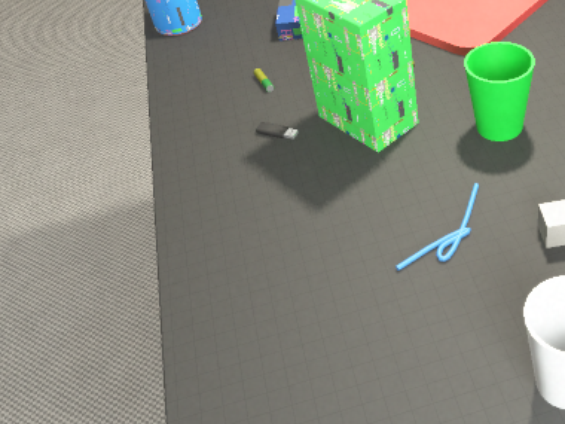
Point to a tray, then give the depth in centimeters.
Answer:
(470, 2), 101.5 centimeters

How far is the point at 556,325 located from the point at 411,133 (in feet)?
1.063

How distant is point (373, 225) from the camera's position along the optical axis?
766 mm

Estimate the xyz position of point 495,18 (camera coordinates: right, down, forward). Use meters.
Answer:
(0.283, -0.258, 0.976)

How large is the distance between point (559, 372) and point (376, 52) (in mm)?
369

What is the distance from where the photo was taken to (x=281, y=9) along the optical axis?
1.037 meters

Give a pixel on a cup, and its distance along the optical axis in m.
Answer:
(498,97), 0.761 m

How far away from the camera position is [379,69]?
2.538 feet

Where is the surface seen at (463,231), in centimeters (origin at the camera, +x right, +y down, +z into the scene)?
(17.5, 2.0, 73.0)

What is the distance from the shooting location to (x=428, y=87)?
2.969 feet

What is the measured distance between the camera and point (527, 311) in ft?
1.807

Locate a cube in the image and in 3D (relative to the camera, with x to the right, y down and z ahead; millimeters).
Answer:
[558, 223], at (254, 13, 678)

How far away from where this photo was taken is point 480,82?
2.481ft

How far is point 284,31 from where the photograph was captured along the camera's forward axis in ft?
3.357

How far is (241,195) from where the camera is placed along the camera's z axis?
0.835 metres
